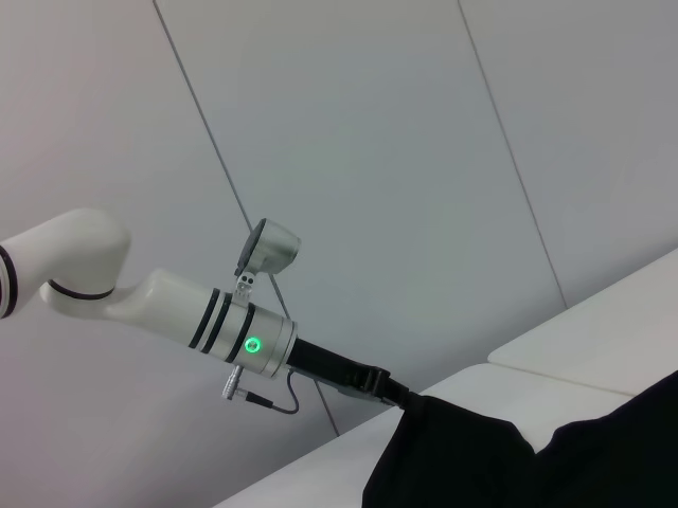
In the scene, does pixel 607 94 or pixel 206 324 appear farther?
pixel 607 94

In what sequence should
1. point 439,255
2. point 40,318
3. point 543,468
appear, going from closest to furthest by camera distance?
1. point 543,468
2. point 40,318
3. point 439,255

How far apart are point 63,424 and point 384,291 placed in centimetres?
42.1

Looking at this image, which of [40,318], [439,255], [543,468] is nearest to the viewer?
[543,468]

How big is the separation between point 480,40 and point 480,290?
0.345 metres

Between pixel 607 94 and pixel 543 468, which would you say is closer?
pixel 543 468

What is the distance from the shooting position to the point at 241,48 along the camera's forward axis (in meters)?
0.795

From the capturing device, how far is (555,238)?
93.4cm

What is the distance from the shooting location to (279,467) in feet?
2.695

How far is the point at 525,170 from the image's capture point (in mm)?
915

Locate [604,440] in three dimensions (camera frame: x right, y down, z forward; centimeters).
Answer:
(21.3, 15.2, 53.3)

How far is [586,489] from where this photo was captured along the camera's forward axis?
479 millimetres

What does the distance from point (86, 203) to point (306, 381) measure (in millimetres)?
347

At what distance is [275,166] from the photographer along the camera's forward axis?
2.670 ft

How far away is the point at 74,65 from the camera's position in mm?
742

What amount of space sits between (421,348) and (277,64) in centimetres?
42.1

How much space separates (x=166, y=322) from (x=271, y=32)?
0.436 metres

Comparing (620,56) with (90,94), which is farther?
(620,56)

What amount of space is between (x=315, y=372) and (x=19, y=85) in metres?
0.477

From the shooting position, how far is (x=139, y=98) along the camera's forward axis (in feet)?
2.505

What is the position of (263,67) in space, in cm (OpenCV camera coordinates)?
(-10.2, -23.6, 80.4)

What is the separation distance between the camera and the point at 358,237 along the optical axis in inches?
33.41

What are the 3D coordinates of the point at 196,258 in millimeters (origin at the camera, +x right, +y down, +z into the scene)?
(-183, 4, 789)
